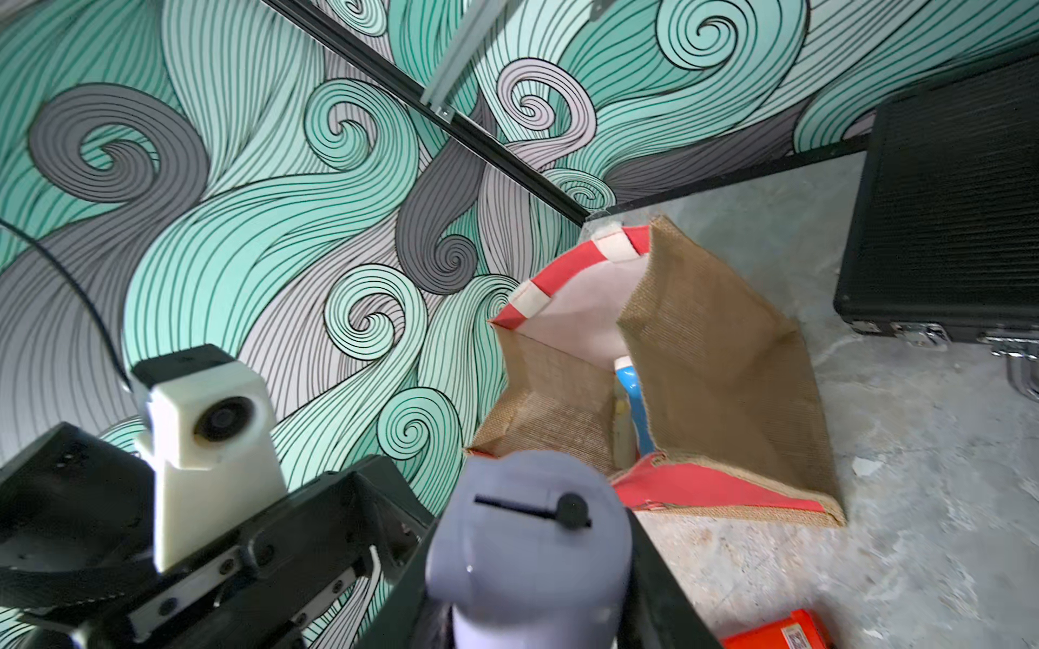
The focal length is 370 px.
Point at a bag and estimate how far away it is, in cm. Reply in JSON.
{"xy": [640, 296], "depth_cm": 27.7}
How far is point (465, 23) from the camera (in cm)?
49.2
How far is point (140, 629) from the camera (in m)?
0.136
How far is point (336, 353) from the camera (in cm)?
62.8
